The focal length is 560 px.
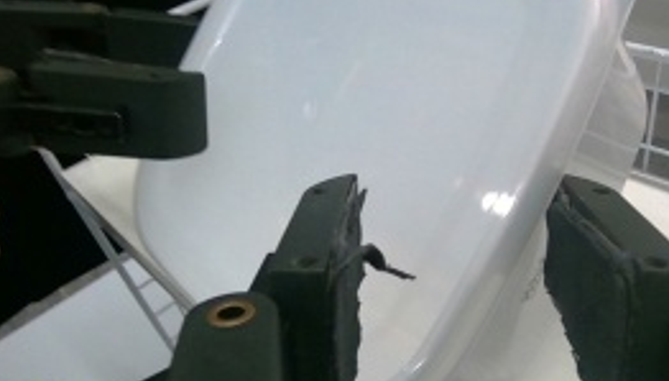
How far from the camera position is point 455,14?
16.3 centimetres

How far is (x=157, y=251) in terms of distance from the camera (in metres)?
0.22

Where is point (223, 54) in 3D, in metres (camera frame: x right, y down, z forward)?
(-0.037, -0.046, 0.196)

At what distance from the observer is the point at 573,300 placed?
0.09 m

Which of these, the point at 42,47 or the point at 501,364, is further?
the point at 42,47

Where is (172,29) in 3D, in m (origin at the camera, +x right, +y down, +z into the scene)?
(-0.053, -0.054, 0.194)

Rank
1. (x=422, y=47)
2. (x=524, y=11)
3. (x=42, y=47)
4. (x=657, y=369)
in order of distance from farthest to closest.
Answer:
(x=42, y=47), (x=422, y=47), (x=524, y=11), (x=657, y=369)

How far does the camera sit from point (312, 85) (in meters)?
0.19

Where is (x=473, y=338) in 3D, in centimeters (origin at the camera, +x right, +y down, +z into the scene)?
(3.3, 3.5, 12.7)

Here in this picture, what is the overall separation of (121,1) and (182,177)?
3.170 feet

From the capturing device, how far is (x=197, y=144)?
161 mm

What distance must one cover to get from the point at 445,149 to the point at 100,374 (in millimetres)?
404

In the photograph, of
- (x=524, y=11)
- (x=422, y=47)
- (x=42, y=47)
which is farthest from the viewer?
(x=42, y=47)

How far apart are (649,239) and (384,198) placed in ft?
0.30

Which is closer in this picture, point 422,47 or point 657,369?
point 657,369

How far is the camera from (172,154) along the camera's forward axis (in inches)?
6.15

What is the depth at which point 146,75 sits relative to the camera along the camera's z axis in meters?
0.15

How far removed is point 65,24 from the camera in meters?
0.19

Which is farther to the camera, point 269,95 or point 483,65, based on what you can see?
point 269,95

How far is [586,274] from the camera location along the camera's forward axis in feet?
0.28

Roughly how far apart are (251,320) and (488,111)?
93 mm

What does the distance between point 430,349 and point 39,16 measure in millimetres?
161
